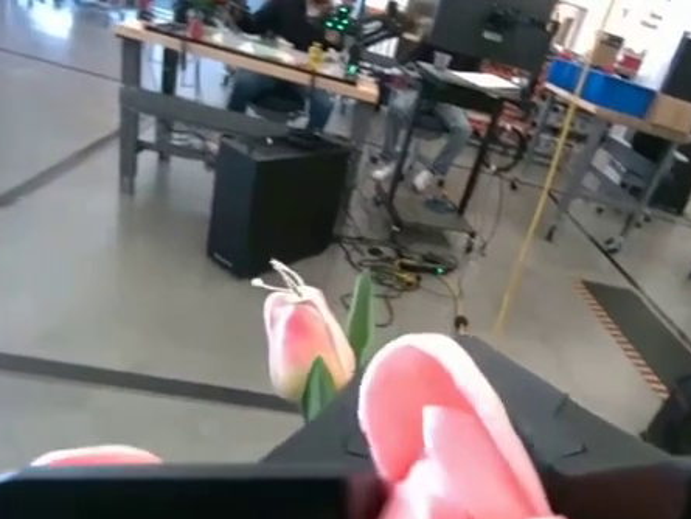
<question>If x were measured rightward from the left edge, which of the pink tulip at 468,505 and the image centre would have the higher x, the object or the centre?</question>
<answer>the object</answer>
<question>Stretching a string straight from the camera to each, which of the pink tulip at 468,505 or the leaf at 320,387 needs more string?</question>
<answer>the leaf</answer>
<question>If sunlight bounced off a mirror at the pink tulip at 468,505 and landed on the leaf at 320,387, which way in the frame would the reflected light travel, left or right?</question>
<answer>left</answer>
